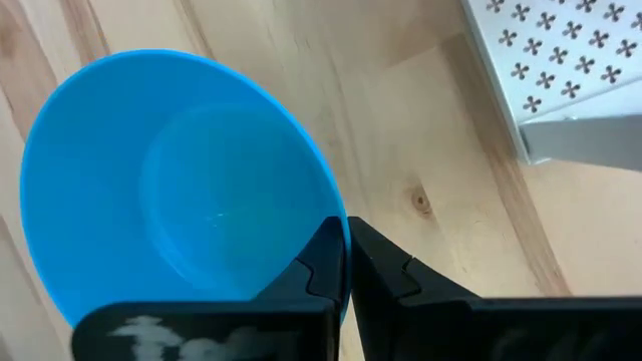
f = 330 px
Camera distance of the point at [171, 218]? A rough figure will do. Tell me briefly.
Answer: Estimated at 0.15 m.
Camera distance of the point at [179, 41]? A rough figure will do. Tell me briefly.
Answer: Estimated at 0.18 m.
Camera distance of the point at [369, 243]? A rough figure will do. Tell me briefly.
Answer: Estimated at 0.09 m.
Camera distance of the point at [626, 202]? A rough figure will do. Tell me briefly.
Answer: Estimated at 0.14 m.
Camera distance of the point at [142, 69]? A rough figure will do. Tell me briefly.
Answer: Estimated at 0.10 m.
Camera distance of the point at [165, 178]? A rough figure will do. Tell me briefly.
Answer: Estimated at 0.14 m.
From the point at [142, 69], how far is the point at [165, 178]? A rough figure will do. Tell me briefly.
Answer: 0.05 m or so.
